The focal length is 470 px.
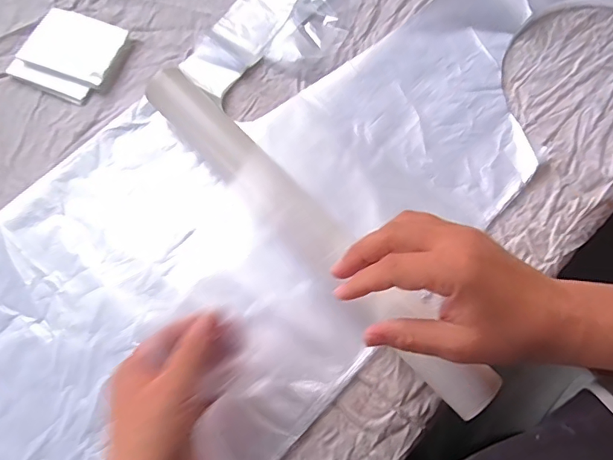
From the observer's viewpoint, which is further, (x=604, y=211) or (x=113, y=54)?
(x=113, y=54)

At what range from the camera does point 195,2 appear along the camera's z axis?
1.558 feet

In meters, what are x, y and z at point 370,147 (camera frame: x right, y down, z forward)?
(0.056, -0.072, 0.409)

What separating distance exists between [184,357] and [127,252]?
13.9 cm

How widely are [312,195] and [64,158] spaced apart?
0.223 metres

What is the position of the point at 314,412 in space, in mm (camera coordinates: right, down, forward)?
(6, 133, 345)

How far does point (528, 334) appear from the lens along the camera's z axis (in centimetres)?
23.9

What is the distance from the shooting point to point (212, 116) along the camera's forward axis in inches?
15.70

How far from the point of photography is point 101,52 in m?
0.455

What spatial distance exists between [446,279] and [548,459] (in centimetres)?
10.1

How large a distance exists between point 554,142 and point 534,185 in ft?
0.152

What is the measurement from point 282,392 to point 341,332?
0.061 m

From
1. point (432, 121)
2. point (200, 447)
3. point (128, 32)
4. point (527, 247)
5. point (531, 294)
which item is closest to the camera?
point (531, 294)

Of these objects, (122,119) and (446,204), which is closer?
(446,204)

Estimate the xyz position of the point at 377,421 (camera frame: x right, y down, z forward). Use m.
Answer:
(0.052, 0.141, 0.344)

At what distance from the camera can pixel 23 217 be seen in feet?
1.343

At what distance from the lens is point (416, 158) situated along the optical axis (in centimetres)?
40.4

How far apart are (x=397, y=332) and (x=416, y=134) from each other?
21.4cm

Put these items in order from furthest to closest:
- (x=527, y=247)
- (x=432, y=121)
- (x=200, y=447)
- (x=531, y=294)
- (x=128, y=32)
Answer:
(x=128, y=32)
(x=432, y=121)
(x=527, y=247)
(x=200, y=447)
(x=531, y=294)

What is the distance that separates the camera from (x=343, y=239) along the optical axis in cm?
36.7

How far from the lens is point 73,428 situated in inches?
14.03

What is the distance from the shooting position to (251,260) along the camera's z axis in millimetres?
379

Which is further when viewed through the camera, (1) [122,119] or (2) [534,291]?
(1) [122,119]
